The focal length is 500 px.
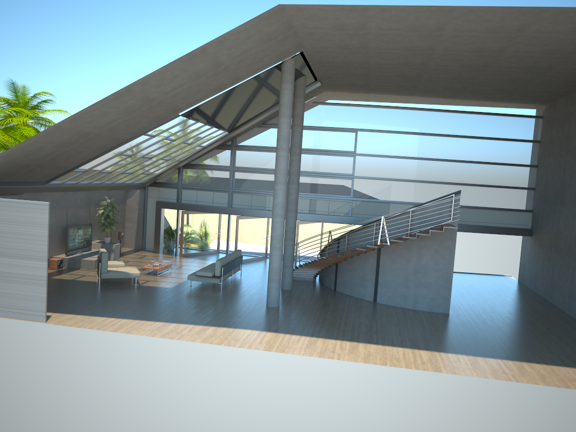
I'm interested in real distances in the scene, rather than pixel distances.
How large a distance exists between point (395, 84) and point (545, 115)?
660 cm

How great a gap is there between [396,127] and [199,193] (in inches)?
337

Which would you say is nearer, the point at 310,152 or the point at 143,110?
the point at 143,110

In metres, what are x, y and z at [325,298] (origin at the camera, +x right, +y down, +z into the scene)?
(1.18, 2.57, 15.47)

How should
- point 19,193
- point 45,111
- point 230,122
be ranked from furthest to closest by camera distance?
point 45,111
point 230,122
point 19,193

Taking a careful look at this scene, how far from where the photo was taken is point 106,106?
36.9 ft

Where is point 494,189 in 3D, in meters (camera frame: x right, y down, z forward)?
(8.23, -1.06, 19.85)

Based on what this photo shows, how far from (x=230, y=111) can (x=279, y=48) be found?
400 centimetres

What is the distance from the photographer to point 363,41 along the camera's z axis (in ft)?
40.3

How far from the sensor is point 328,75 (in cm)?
1646

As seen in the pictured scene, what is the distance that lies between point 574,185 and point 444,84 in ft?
17.4

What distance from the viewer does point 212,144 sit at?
64.1 ft

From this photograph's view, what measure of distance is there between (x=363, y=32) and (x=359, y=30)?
23 centimetres

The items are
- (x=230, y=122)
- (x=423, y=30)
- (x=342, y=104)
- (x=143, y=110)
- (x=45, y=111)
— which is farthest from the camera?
(x=45, y=111)

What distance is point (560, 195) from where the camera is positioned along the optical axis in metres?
17.1

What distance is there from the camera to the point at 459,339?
12.2 metres

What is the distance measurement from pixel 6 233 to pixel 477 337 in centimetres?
1155

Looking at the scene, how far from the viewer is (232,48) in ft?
36.7

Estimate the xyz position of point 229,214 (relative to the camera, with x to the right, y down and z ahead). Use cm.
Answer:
(-239, -8, 2052)

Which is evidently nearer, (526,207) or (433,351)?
(433,351)

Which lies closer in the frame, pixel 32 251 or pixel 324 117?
pixel 32 251

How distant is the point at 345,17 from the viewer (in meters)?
10.5

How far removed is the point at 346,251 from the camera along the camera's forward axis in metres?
14.7
